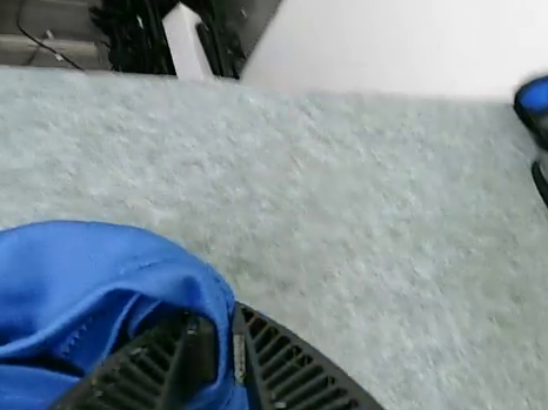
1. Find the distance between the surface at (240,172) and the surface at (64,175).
10.7 cm
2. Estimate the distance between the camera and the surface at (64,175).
30.2 cm
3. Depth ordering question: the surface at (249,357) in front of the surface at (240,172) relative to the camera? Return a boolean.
True
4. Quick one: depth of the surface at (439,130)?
42.8 cm
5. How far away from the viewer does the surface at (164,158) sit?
33.1 cm
